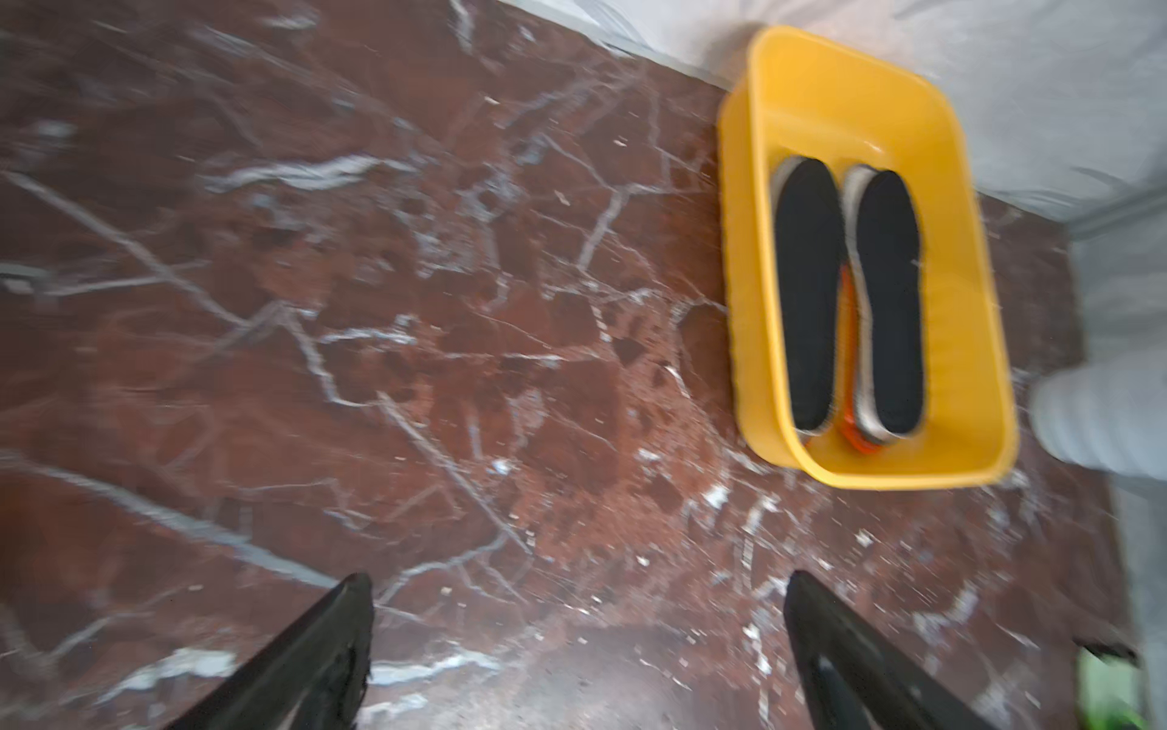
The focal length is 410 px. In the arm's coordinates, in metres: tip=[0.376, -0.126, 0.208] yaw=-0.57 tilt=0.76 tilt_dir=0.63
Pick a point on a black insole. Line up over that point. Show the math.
Black insole: pixel (808, 214)
Where the gripper would land: (488, 511)
Offset right in the picture ≈ 0.264 m
Offset up in the picture ≈ 0.230 m
Picture right, in the arm's axes = (cos(yaw), sin(yaw)) = (cos(-0.57), sin(-0.57)) = (0.842, -0.540)
Picture up, in the arm's axes = (-sin(yaw), cos(yaw)) = (0.540, 0.842)
Move = offset right * picture right + offset up * picture up = 0.264 * (0.842, -0.540) + 0.230 * (0.540, 0.842) = (0.346, 0.051) m
Goal = tip + move = (0.376, -0.126) + (0.346, 0.051) = (0.722, -0.075) m
Distance to move = sqrt(0.346^2 + 0.051^2) = 0.350 m
Lined up before the move (within 0.02 m)? 0.350 >= 0.02, so no
